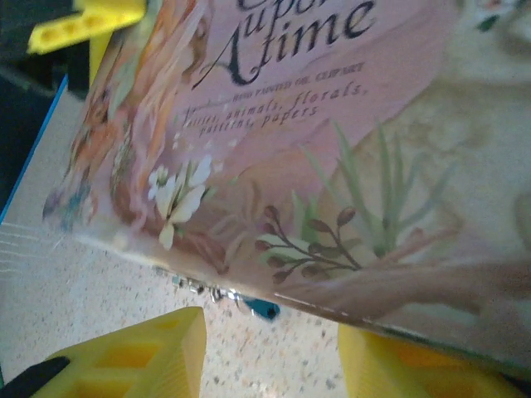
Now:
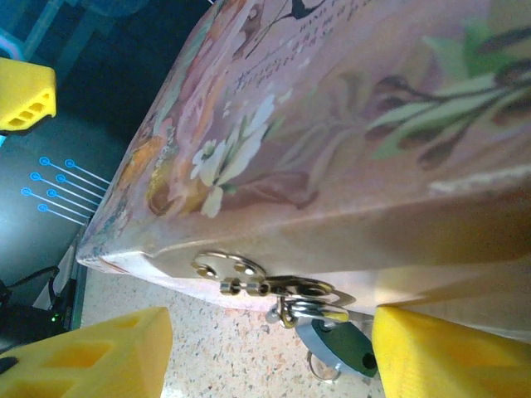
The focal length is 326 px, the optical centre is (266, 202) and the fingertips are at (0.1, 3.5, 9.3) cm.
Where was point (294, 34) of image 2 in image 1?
[229, 98]
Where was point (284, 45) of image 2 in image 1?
[222, 105]
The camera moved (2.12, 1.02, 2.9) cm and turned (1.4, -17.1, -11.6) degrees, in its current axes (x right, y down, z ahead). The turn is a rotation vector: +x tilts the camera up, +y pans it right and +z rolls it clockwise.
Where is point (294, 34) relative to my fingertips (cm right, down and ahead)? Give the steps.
Match in image 1: (229, 98)
Lens distortion: small
Corrected for the turn = (229, 98) rotated by (-1.4, 17.1, 11.6) degrees = (348, 109)
Parallax in y = 109 - 34 = 75 px
Pixels from centre = 109 - 202 = -93 px
Depth = (focal length * move down - pixels from centre * move ahead) / parallax = (326 * 1.02 - (-93) * 2.9) / 75 = (332.52 - (-269.7)) / 75 = 602.22 / 75 = 8.0 cm
Right of the camera = (x - centre x) * depth / focal length = (294 - 266) * 8.0 / 326 = 0.7 cm
Down from the camera = (y - centre y) * depth / focal length = (34 - 202) * 8.0 / 326 = -4.1 cm
Offset = (right, down, depth) - fingertips = (0.7, -4.1, 8.0) - (0.1, 3.5, 9.3) = (0.6, -7.6, -1.3) cm
Would the fingertips close on that exact spot? no
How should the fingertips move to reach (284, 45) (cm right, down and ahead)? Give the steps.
Match in image 1: (222, 105)
Lens distortion: small
Corrected for the turn = (222, 105) rotated by (-1.4, 17.1, 11.6) degrees = (339, 115)
Parallax in y = 115 - 45 = 70 px
Pixels from centre = 115 - 202 = -87 px
Depth = (focal length * move down - pixels from centre * move ahead) / parallax = (326 * 1.02 - (-87) * 2.9) / 70 = (332.52 - (-252.3)) / 70 = 584.82 / 70 = 8.4 cm
Right of the camera = (x - centre x) * depth / focal length = (284 - 266) * 8.4 / 326 = 0.5 cm
Down from the camera = (y - centre y) * depth / focal length = (45 - 202) * 8.4 / 326 = -4.0 cm
Offset = (right, down, depth) - fingertips = (0.5, -4.0, 8.4) - (0.1, 3.5, 9.3) = (0.4, -7.5, -0.9) cm
Would the fingertips close on that exact spot? no
